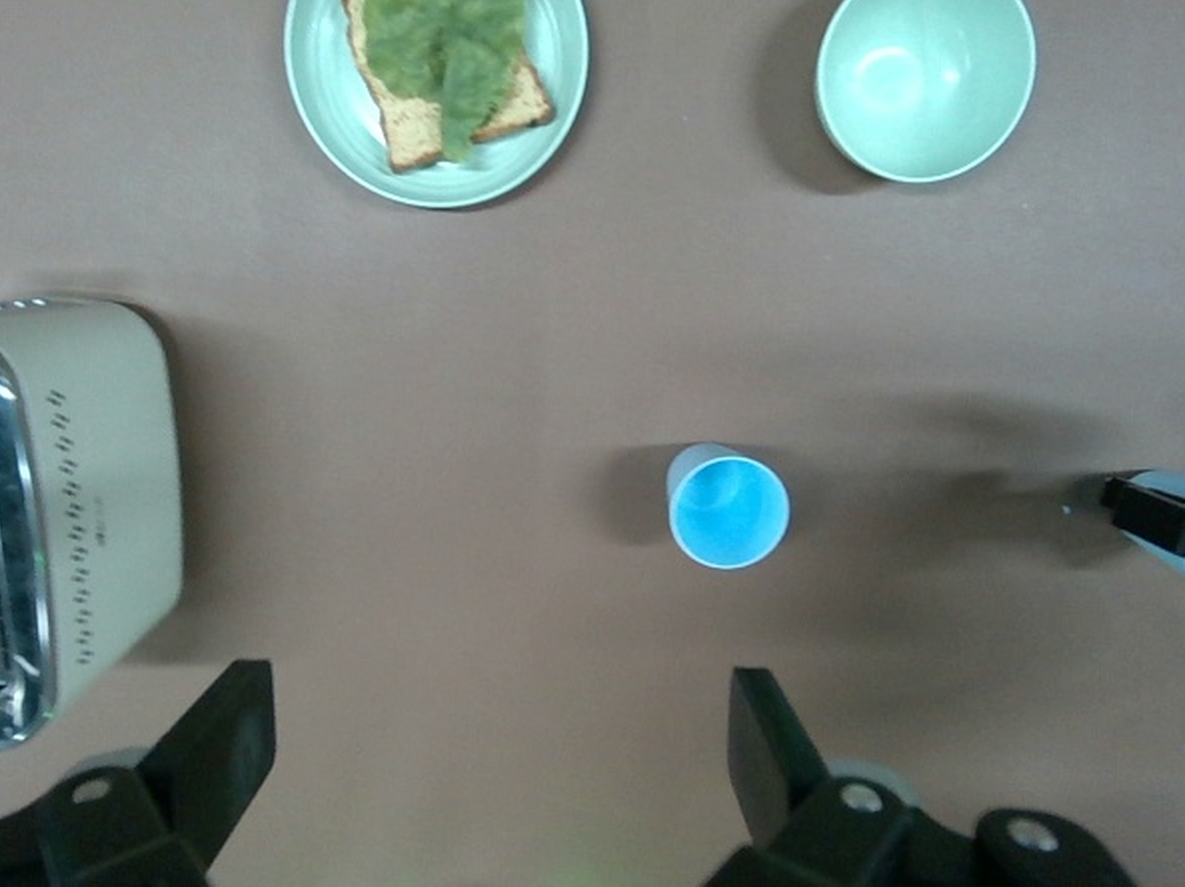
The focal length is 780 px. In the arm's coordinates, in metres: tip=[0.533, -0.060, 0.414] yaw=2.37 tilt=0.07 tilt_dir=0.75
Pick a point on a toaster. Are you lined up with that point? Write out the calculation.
Toaster: pixel (40, 432)
Going straight down, the gripper lands at: (540, 408)
Error right in the picture ≈ -0.269 m
Error up in the picture ≈ 0.016 m, ignoring height (the point only appears below the landing spot because of the viewpoint)
Picture right, in the arm's axes = (cos(yaw), sin(yaw)) = (cos(2.37), sin(2.37)) = (-0.717, 0.697)
Picture up, in the arm's axes = (-sin(yaw), cos(yaw)) = (-0.697, -0.717)
Move = error right × picture right + error up × picture up = -0.269 × (-0.717, 0.697) + 0.016 × (-0.697, -0.717) = (0.182, -0.199) m
New position = tip + move = (0.533, -0.060) + (0.182, -0.199) = (0.715, -0.259) m
Length of the move = √(0.182² + (-0.199)²) = 0.270 m
Lined up (within 0.02 m)? 0.270 ≥ 0.02, so no
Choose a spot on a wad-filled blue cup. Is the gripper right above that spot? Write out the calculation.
Wad-filled blue cup: pixel (730, 502)
Going straight down, the gripper lands at: (540, 408)
Error right in the picture ≈ 0.140 m
Error up in the picture ≈ -0.071 m
Picture right, in the arm's axes = (cos(yaw), sin(yaw)) = (cos(2.37), sin(2.37)) = (-0.717, 0.697)
Picture up, in the arm's axes = (-sin(yaw), cos(yaw)) = (-0.697, -0.717)
Move = error right × picture right + error up × picture up = 0.140 × (-0.717, 0.697) + (-0.071) × (-0.697, -0.717) = (-0.051, 0.148) m
New position = tip + move = (0.533, -0.060) + (-0.051, 0.148) = (0.482, 0.088) m
Length of the move = √((-0.051)² + 0.148²) = 0.157 m
Lined up (within 0.02 m)? 0.157 ≥ 0.02, so no
